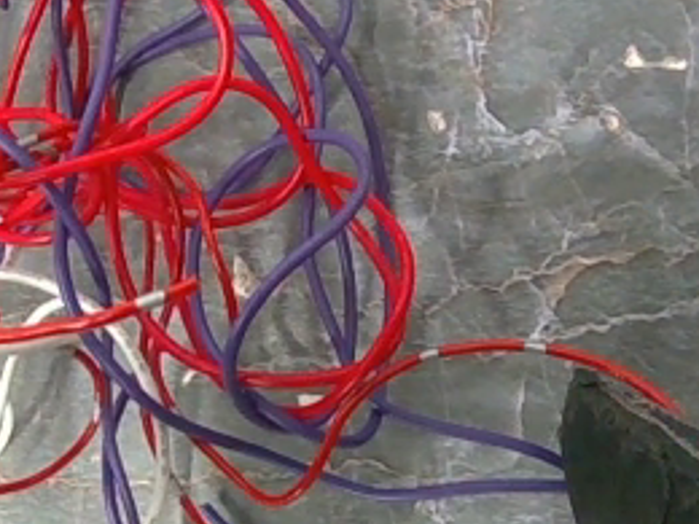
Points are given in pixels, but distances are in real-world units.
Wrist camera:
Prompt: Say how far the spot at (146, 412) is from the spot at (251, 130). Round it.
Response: 5 centimetres

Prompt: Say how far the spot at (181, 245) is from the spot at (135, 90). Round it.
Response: 4 centimetres

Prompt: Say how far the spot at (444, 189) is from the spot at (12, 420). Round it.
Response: 9 centimetres

